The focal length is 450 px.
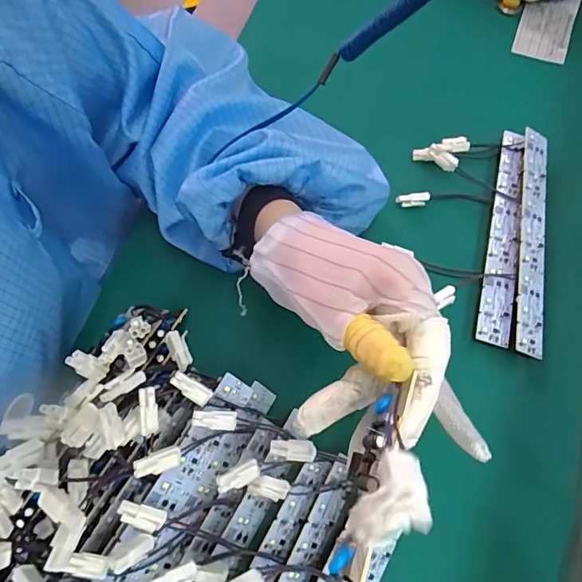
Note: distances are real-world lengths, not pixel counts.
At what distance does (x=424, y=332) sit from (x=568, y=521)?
200 millimetres

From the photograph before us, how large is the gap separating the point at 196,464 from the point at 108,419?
2.71 inches

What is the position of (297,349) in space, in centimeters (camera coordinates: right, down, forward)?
(0.5, 4.1, 31.5)

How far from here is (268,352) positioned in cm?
32.7

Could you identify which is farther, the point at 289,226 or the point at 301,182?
the point at 301,182

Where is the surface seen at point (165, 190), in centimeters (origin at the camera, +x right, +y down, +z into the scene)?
(-8.3, -6.7, 29.6)

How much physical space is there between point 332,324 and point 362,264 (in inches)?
1.25

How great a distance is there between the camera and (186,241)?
12.59 inches

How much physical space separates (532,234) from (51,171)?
13.47 inches

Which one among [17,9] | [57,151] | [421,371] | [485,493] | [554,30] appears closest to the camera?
[421,371]

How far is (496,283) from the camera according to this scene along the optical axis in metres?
0.331

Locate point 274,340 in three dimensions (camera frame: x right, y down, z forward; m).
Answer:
(-0.012, 0.036, 0.325)

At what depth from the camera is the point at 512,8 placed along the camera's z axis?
445 mm

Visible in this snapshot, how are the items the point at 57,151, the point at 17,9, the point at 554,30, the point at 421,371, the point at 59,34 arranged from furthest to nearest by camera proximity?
the point at 554,30
the point at 57,151
the point at 59,34
the point at 17,9
the point at 421,371

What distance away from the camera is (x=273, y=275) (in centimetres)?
23.3

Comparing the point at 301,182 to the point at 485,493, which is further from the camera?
the point at 485,493

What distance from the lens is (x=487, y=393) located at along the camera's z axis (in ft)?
1.024

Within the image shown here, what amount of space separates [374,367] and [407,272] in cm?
4.7

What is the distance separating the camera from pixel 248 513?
0.892 ft

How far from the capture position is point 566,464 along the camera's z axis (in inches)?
11.52

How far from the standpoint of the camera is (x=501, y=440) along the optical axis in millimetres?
308

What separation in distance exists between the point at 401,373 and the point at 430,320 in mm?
32

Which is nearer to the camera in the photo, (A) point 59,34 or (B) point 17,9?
(B) point 17,9
